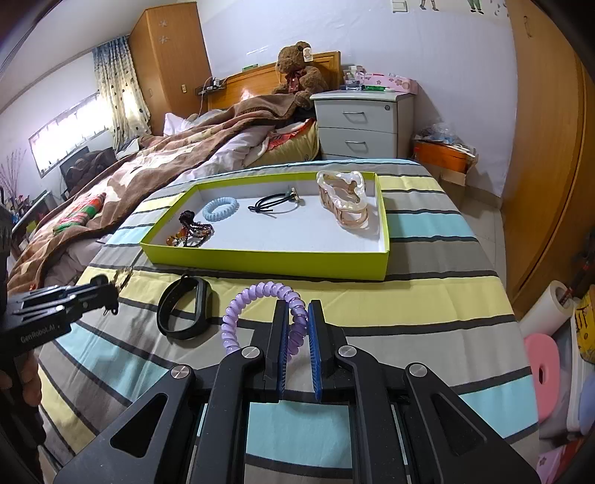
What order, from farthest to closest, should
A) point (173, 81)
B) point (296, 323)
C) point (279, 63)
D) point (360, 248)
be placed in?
point (173, 81) > point (279, 63) > point (360, 248) > point (296, 323)

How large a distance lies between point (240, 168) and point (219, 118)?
0.70m

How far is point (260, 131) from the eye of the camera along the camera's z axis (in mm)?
894

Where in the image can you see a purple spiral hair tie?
(257, 309)

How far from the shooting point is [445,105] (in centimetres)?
86.1

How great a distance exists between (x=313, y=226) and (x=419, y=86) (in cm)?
126.1

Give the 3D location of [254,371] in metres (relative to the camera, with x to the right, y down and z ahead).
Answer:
(-0.014, 0.041, 0.069)

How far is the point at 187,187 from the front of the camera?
0.42 m

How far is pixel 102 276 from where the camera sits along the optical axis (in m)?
0.17

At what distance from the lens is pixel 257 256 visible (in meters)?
0.19

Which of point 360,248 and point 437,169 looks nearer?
point 360,248

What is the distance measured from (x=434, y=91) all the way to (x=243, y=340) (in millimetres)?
1399

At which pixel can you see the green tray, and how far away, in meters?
(260, 260), 0.196 meters

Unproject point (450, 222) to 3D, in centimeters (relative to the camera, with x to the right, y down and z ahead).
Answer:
(18.2, -3.3, 22.5)

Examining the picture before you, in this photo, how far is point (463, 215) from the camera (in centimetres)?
96.8

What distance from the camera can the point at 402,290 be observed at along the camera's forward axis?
175mm

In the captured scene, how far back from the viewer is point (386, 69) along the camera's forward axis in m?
0.92

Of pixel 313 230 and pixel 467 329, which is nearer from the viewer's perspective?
pixel 467 329

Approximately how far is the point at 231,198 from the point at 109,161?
2.46m
